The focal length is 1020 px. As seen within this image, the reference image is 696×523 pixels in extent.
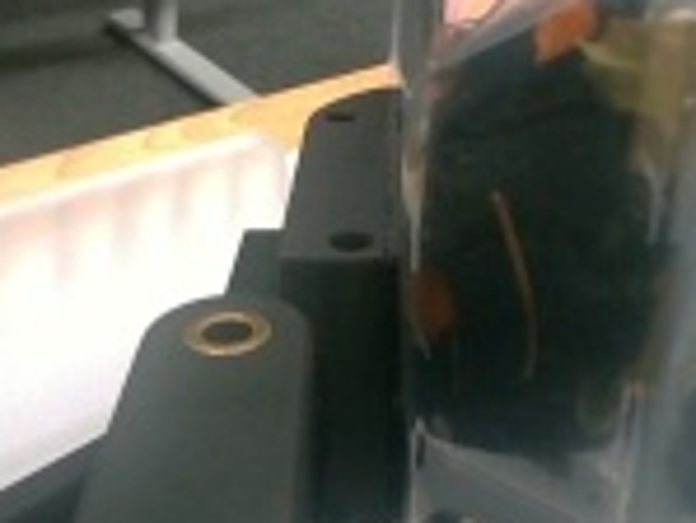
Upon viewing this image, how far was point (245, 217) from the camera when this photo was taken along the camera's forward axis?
0.256 meters

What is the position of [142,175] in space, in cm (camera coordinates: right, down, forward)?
(-4.6, -2.0, 23.2)

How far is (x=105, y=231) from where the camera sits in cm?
22.9

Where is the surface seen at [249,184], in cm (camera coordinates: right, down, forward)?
(-2.4, -1.9, 25.3)

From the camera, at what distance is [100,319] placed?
0.770 feet

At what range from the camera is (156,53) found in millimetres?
1905

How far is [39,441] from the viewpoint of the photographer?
9.07 inches

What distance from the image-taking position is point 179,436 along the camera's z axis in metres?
0.068

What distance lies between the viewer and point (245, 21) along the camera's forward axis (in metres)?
2.106

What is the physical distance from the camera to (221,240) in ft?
0.827

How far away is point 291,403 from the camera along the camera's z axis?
0.233ft

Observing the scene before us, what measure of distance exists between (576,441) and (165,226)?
0.575 ft

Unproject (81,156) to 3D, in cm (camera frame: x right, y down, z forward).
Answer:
(-11.1, -4.5, 43.5)
